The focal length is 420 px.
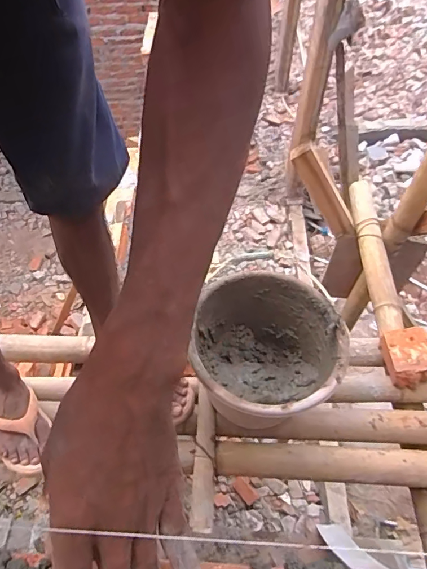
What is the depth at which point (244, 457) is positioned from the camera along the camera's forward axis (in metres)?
0.789

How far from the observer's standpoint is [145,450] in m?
0.234

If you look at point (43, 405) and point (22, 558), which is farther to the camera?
point (43, 405)

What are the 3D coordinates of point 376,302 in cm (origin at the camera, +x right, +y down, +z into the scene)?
(38.0, 4.5, 103.9)

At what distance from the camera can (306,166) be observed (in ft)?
3.702

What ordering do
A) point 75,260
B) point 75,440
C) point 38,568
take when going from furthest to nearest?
point 75,260, point 38,568, point 75,440

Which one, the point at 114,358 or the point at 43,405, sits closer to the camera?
the point at 114,358

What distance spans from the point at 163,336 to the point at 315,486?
2.722m

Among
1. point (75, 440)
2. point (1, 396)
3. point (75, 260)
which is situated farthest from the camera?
point (1, 396)

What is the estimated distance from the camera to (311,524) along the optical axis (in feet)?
7.900

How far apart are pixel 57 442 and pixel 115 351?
0.062 metres

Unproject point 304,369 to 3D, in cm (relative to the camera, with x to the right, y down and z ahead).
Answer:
(16.4, 15.7, 78.7)

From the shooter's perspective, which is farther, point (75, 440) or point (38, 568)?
point (38, 568)

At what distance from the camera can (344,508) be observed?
2.454 meters

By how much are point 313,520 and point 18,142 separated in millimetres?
2577

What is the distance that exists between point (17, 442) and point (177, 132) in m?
0.720

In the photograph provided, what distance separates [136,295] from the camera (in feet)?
0.777

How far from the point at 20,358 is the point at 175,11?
34.48 inches

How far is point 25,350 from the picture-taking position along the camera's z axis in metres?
0.936

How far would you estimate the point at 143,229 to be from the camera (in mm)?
254

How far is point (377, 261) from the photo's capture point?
1113 millimetres

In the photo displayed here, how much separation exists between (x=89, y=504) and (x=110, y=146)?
0.483 meters

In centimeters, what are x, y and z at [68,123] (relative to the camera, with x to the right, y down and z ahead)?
(-17.6, -19.4, 50.9)
